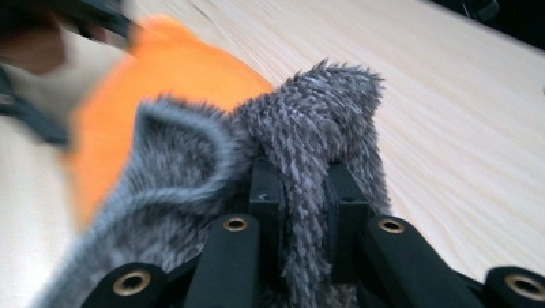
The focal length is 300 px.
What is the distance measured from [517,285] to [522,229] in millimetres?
208

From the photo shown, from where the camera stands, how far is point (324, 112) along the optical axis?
9.0cm

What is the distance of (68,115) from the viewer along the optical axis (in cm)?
25.9

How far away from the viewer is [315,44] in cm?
37.2

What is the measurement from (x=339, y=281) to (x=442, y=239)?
0.534ft

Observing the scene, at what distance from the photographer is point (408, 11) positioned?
458 millimetres

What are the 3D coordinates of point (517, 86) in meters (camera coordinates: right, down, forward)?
(0.275, -0.076, 0.336)

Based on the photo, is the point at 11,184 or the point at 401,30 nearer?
the point at 11,184

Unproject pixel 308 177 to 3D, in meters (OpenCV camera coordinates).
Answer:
(0.010, 0.007, 0.081)

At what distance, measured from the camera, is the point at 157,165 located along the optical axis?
0.323 feet

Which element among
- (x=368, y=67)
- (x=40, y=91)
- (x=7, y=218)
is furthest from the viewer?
(x=368, y=67)

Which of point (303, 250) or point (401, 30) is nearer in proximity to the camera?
point (303, 250)

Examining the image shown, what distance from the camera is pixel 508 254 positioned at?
0.199 m

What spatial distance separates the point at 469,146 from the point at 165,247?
0.276m

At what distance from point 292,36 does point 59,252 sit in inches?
13.17

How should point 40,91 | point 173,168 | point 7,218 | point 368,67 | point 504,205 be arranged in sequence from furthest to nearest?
point 368,67, point 40,91, point 504,205, point 7,218, point 173,168

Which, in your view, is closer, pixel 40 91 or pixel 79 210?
pixel 79 210

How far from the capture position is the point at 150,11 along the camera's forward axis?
1.332 ft

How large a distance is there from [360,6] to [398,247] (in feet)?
1.583

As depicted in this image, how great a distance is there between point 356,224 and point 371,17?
44.1 cm

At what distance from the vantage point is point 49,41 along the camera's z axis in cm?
18.8

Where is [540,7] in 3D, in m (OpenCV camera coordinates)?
(1.264, -0.692, 1.425)

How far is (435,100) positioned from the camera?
1.015 ft
